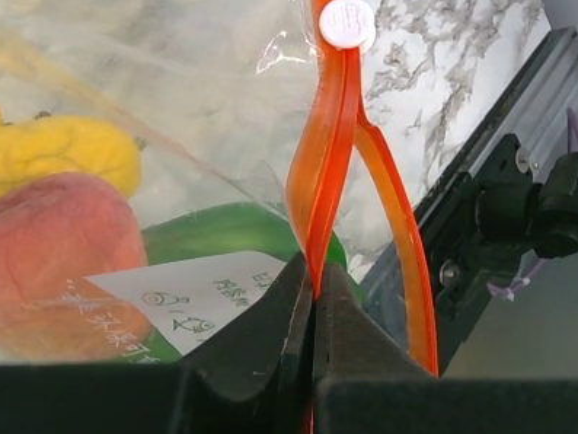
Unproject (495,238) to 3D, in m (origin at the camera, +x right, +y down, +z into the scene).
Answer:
(0.205, 0.021, 0.551)

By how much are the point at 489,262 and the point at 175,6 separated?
394mm

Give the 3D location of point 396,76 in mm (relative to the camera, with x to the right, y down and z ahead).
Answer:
(96, -126, 501)

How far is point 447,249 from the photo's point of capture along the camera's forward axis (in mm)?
542

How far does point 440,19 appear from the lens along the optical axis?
53.9 centimetres

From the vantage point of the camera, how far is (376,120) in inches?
19.18

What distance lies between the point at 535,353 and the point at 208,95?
0.51 meters

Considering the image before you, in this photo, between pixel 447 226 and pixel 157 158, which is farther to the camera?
pixel 447 226

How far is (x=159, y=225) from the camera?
35.6 centimetres

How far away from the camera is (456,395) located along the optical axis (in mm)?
31

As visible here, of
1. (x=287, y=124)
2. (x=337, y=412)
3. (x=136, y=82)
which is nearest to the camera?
(x=337, y=412)

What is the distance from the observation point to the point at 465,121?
568mm

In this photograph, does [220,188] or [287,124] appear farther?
[287,124]

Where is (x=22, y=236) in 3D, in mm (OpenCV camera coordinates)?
(-111, 8, 248)

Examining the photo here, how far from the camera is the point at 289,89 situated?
1.366 ft

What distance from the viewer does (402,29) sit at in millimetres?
504

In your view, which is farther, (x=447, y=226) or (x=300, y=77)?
(x=447, y=226)

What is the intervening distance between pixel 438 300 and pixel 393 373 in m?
0.49

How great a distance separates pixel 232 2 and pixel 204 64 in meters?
0.05

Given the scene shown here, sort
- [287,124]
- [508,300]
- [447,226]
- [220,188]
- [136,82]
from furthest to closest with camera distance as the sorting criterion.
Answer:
1. [508,300]
2. [447,226]
3. [287,124]
4. [220,188]
5. [136,82]

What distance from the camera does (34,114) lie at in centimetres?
31.8

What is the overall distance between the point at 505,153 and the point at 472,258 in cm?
12.7

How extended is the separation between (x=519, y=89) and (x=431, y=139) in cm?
17.8
